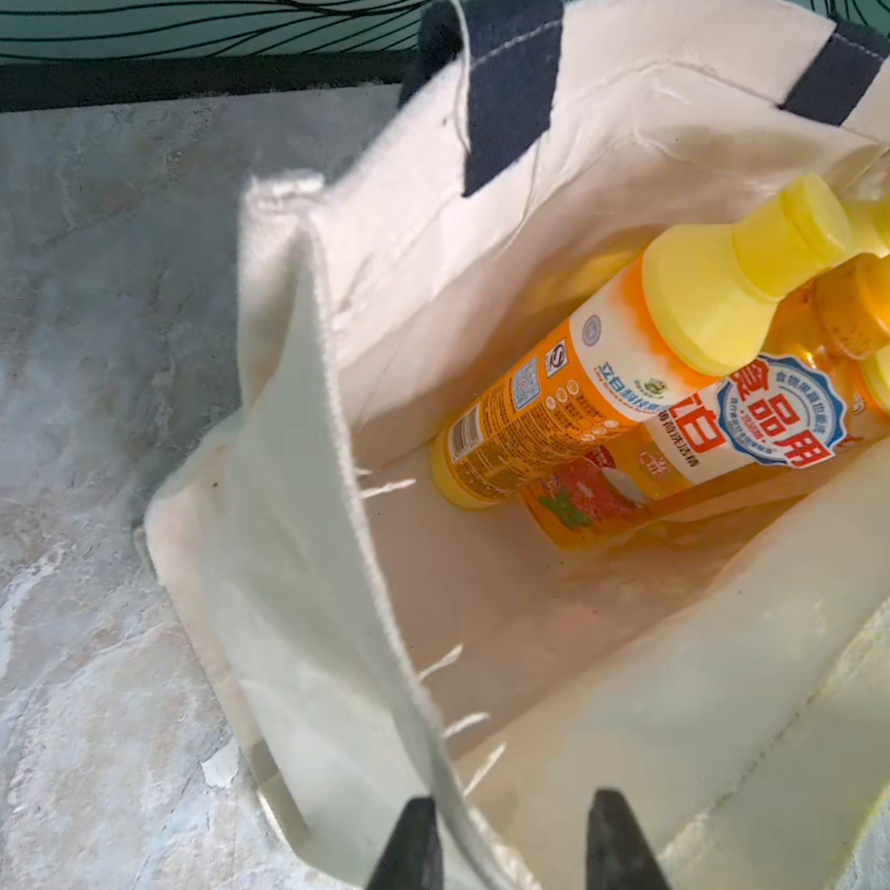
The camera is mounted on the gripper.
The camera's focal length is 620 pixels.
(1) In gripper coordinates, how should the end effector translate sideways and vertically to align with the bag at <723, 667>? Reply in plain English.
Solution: The gripper should go 2.4 inches right and 1.5 inches down.
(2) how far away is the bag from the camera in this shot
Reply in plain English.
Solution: It's about 6.9 inches away.
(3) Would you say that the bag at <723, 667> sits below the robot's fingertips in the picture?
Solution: No.
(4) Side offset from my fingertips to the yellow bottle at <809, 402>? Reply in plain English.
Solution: Roughly 4.7 inches right.
